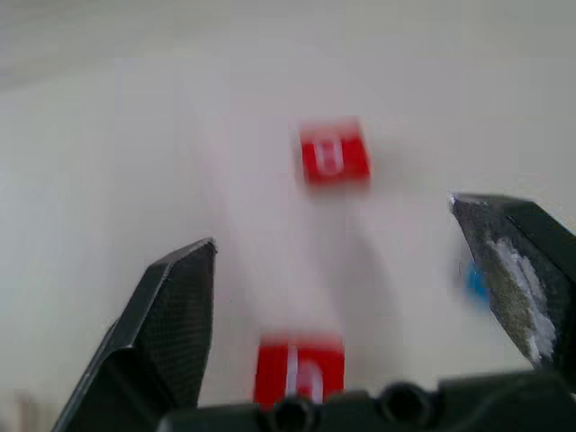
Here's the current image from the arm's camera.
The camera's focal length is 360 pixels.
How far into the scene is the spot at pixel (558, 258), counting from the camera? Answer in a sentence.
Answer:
The camera depth at the spot at pixel (558, 258) is 63 millimeters.
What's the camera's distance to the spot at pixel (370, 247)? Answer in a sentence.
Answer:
Relative to the camera, the spot at pixel (370, 247) sits at a depth of 155 millimeters.
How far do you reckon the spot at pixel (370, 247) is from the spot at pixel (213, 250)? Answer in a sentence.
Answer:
The distance of the spot at pixel (370, 247) from the spot at pixel (213, 250) is about 78 millimeters.
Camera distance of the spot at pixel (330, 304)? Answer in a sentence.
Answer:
In camera coordinates, the spot at pixel (330, 304) has a depth of 142 millimeters.
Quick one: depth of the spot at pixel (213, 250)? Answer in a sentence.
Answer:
The spot at pixel (213, 250) lies at roughly 103 millimeters from the camera.
